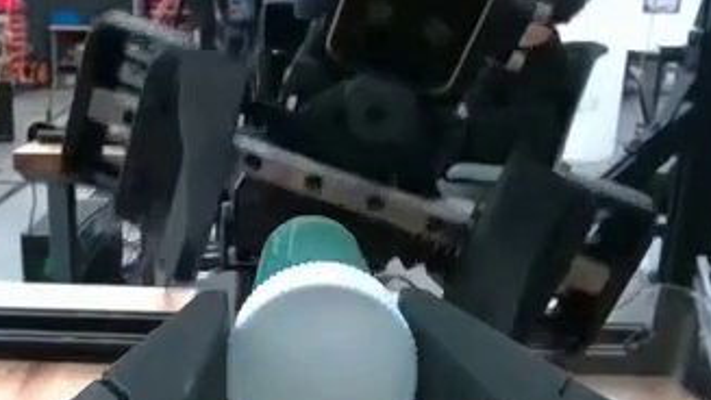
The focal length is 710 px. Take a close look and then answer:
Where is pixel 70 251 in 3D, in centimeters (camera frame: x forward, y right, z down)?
(168.0, -71.4, 12.8)

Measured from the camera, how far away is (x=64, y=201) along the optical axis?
5.365 feet

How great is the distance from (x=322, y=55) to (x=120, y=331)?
1.624ft

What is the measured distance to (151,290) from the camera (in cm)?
74.6

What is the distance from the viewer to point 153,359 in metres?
0.08

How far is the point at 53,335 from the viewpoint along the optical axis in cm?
61.6

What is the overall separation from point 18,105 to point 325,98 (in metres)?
5.30

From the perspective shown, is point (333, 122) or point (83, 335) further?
point (83, 335)

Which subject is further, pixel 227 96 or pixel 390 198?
pixel 390 198

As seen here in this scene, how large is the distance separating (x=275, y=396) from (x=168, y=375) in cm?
2.3

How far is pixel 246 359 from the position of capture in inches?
3.64

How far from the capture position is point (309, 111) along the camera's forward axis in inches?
8.71

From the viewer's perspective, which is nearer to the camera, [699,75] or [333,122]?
[333,122]

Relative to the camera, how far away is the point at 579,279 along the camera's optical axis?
235mm

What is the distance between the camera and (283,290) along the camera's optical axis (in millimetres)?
93

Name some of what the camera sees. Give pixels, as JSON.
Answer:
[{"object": "bottle", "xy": [305, 259]}]

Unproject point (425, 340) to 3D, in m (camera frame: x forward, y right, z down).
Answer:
(0.092, 0.008, 0.018)

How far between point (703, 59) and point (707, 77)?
15 mm
